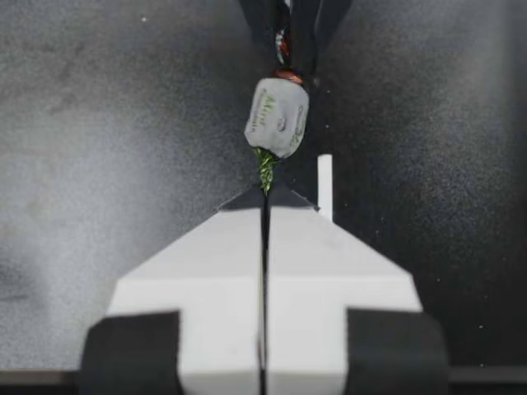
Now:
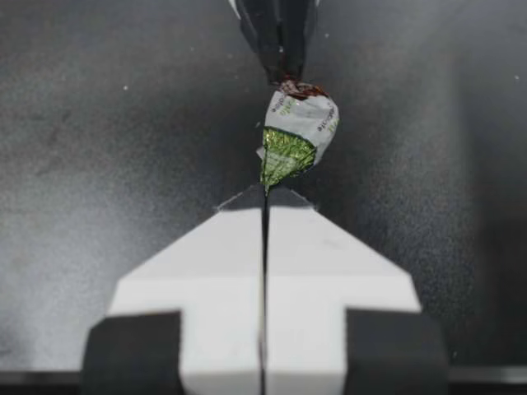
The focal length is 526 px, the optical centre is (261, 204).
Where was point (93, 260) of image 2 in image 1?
[110, 209]
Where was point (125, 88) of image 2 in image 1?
[143, 20]
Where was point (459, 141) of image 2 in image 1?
[506, 100]
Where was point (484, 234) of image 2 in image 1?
[524, 204]
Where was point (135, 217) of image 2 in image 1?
[154, 165]
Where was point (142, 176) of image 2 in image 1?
[162, 120]
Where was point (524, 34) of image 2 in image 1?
out of view
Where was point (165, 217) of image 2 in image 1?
[186, 167]
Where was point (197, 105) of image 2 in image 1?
[222, 44]
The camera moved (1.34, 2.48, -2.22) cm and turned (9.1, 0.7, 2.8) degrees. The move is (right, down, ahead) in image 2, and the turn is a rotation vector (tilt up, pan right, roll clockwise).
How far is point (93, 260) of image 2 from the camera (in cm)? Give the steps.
Match in image 1: (110, 209)
Lens distortion: small
With the camera's turn undone = (110, 209) rotated by (-9.1, -0.7, -2.8) degrees = (103, 301)
Shift in y = 301 − 260 = 41 px
Pixels from centre = 301 − 204 = 97 px
Depth = (focal length × move down − pixels from centre × move ahead) / shift = (526 × 2.48 − 97 × (-2.22)) / 41 = (1304.48 − (-215.34)) / 41 = 1519.82 / 41 = 37.1 cm
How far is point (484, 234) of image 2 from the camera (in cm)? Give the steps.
Match in image 1: (524, 204)
Lens distortion: small
With the camera's turn undone = (524, 204) rotated by (-9.1, -0.7, -2.8) degrees = (521, 275)
Shift in y = 275 − 234 = 41 px
Pixels from centre = 275 − 204 = 71 px
Depth = (focal length × move down − pixels from centre × move ahead) / shift = (526 × 2.48 − 71 × (-2.22)) / 41 = (1304.48 − (-157.62)) / 41 = 1462.1 / 41 = 35.7 cm
